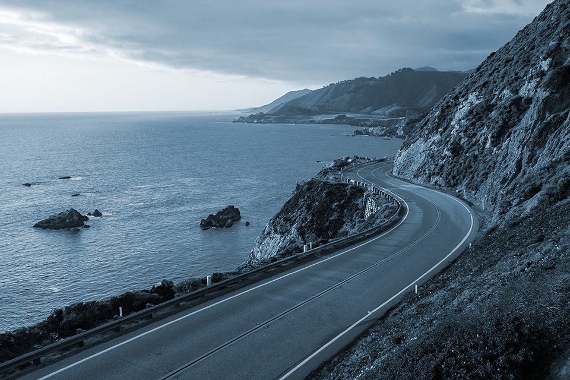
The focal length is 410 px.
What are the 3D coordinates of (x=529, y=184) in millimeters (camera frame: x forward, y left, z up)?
(27672, -16356, 378)

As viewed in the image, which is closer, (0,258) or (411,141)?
(0,258)

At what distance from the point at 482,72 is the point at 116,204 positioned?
6496 cm

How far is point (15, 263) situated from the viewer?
154 feet

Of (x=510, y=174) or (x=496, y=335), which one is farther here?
(x=510, y=174)

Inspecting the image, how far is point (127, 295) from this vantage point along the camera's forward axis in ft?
49.7

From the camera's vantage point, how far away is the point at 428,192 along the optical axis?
45.0 metres

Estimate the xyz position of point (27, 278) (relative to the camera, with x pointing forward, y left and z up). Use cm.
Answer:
(4300, 2684, -917)

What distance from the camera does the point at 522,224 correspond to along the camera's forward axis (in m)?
21.1

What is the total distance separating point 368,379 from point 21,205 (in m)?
79.4

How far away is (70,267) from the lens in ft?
150

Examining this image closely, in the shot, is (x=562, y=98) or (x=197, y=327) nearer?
(x=197, y=327)

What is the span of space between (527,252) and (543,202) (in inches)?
353

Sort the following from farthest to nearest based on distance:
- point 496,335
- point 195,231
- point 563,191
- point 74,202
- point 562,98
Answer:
point 74,202, point 195,231, point 562,98, point 563,191, point 496,335

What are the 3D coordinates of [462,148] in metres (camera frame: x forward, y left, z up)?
(49.34, -21.23, 5.00)

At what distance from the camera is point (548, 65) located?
135 feet

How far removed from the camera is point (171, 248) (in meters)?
52.2

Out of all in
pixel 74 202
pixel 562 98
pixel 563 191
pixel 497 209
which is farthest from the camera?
pixel 74 202

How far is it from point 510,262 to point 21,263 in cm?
5010

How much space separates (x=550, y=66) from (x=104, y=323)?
45.2 meters

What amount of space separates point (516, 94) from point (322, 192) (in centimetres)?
2420

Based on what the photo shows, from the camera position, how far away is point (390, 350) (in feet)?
34.7

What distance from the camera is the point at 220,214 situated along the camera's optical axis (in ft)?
209
